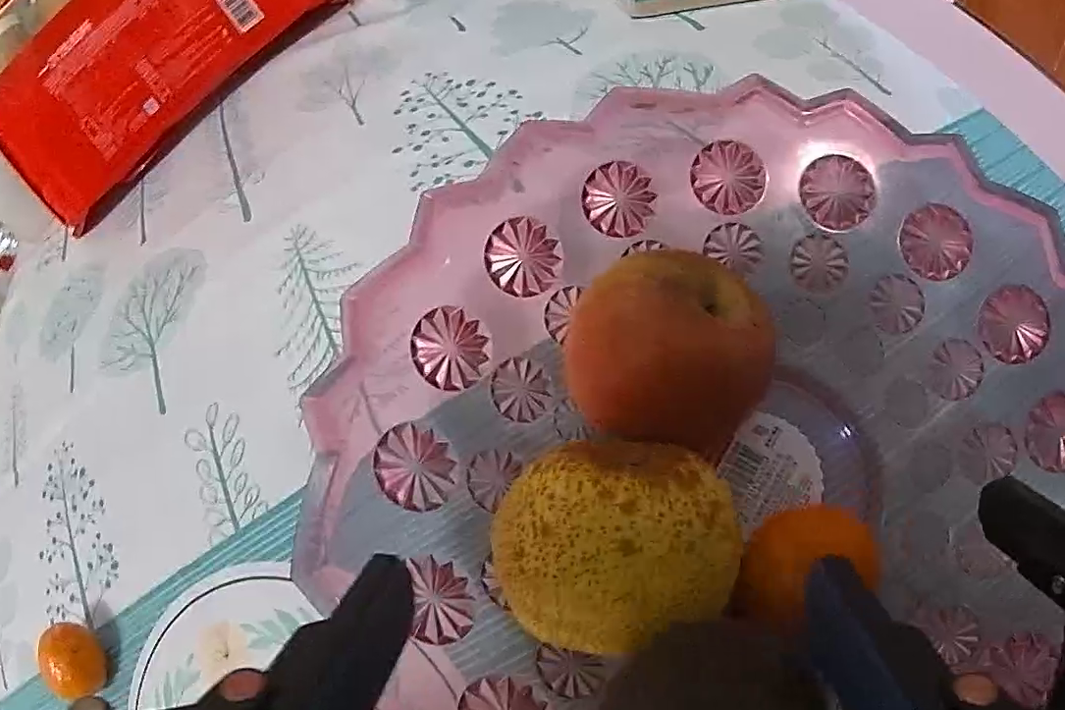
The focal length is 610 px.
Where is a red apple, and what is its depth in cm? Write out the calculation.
Position in the image: (667, 355)
Edges: (569, 324), (772, 372)
Size in pixels = sqrt((772 - 569)^2 + (372 - 324)^2) = 209 px
True size ≈ 6.6 cm
Depth = focal length * true size / size in pixels = 610 * 6.6 / 209 = 19.3 cm
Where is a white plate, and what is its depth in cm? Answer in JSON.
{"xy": [238, 616], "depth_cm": 22.0}
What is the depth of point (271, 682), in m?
0.075
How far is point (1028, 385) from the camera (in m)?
0.178
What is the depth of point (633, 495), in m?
0.153
